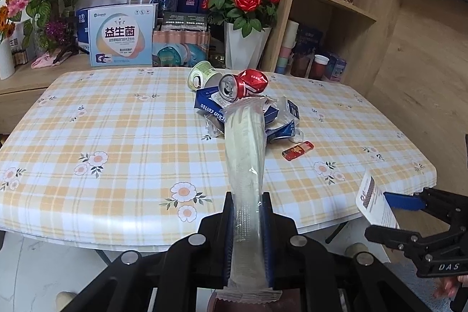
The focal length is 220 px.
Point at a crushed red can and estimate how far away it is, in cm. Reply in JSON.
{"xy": [232, 91], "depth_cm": 42.6}
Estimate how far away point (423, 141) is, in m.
0.662
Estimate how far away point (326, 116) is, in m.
0.611
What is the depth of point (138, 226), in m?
0.260
